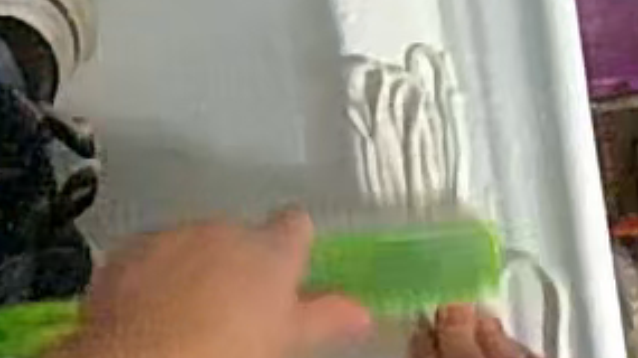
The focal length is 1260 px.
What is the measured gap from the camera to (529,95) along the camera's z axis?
588 millimetres

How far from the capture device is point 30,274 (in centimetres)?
60.0

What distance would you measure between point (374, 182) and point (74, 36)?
183mm

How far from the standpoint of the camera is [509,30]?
592 millimetres

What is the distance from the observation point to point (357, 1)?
61.5 centimetres

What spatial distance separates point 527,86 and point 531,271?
0.09m

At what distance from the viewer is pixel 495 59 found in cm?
59.9

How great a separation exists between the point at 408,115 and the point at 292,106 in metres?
0.07

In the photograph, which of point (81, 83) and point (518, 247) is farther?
point (81, 83)

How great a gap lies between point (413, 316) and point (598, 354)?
89mm

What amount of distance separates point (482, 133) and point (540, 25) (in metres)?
0.06

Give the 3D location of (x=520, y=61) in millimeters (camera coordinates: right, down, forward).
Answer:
(96, -56, 591)

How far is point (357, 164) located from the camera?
0.61m

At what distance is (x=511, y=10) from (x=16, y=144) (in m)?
0.24

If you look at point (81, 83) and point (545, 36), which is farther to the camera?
point (81, 83)

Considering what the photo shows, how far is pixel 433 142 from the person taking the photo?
0.60 m

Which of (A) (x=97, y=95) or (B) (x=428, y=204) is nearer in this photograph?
(B) (x=428, y=204)

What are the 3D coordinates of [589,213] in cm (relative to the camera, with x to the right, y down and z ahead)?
(12.4, 1.6, 57.0)

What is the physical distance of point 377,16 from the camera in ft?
2.02

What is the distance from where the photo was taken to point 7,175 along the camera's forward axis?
0.61m

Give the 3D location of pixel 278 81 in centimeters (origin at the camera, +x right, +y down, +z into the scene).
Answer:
(-2.1, -5.0, 64.5)
